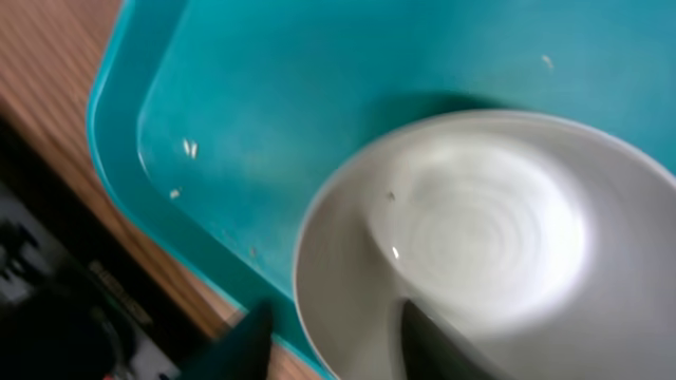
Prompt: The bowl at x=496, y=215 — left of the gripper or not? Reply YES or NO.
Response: NO.

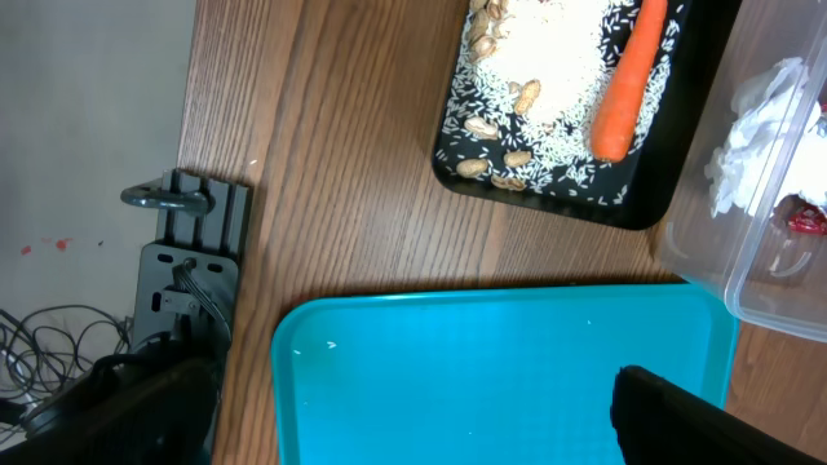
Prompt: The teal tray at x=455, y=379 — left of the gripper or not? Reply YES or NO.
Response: NO.

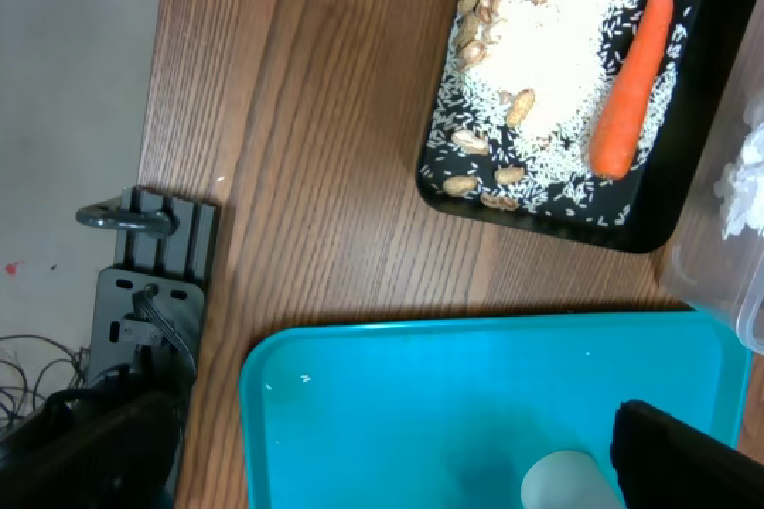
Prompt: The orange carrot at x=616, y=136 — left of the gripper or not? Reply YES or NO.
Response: NO.

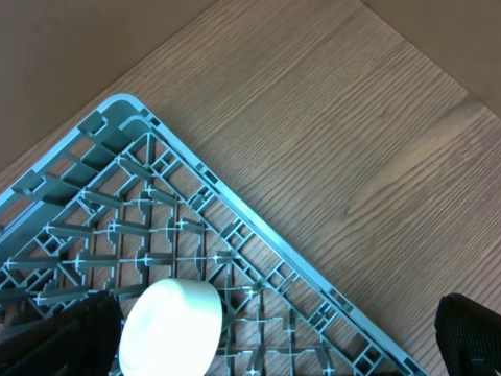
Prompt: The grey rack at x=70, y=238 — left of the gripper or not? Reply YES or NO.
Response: YES.

